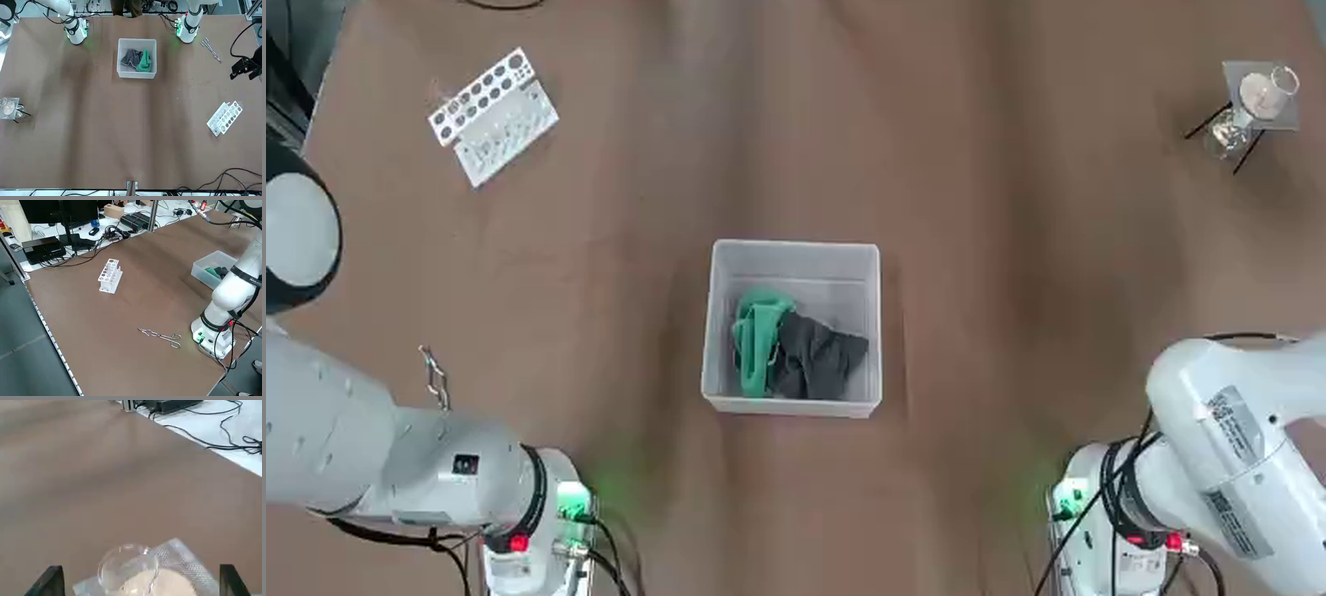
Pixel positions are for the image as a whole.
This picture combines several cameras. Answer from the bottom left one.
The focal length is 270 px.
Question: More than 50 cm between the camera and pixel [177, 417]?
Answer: yes

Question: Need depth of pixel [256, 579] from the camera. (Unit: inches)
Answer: 15.7

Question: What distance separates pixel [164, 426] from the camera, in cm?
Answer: 94.4

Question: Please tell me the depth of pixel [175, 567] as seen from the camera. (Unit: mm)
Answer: 283

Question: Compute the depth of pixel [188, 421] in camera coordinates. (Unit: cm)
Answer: 97.0

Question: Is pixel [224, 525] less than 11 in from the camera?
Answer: no

